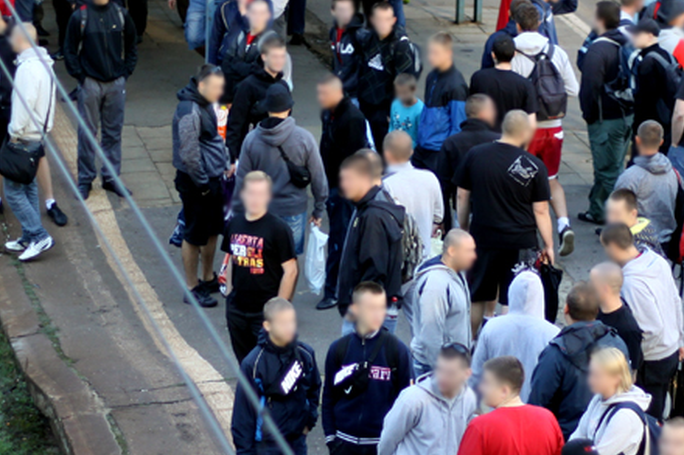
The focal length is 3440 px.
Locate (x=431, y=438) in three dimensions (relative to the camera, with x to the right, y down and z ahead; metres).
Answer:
(0.42, 0.99, 16.13)

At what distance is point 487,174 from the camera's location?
2185 centimetres

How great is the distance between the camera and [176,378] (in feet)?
74.5

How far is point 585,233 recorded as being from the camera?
2707cm

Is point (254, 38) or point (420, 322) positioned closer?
point (420, 322)

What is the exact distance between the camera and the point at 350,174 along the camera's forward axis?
2007cm

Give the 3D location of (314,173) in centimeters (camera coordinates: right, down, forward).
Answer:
(-18, -36, 2288)

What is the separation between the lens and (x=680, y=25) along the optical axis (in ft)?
89.8

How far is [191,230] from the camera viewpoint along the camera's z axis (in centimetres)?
2413

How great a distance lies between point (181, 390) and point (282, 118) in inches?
75.0

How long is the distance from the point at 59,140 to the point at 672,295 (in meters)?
10.8

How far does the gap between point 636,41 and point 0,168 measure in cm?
491

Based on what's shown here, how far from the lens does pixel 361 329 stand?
1716 cm

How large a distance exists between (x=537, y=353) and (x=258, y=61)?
780 centimetres

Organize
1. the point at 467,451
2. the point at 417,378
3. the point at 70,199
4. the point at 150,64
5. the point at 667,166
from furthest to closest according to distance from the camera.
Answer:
the point at 150,64 → the point at 70,199 → the point at 667,166 → the point at 417,378 → the point at 467,451

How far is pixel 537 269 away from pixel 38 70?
4.48m

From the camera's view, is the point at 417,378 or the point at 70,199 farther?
the point at 70,199

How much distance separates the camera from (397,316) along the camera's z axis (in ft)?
77.9

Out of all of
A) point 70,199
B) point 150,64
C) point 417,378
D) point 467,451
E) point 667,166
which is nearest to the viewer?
point 467,451

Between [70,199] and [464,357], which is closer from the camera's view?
[464,357]

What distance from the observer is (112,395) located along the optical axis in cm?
2229

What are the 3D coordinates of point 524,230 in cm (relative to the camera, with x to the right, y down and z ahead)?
(117, 2, 2205)

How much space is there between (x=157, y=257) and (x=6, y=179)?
4.33 ft
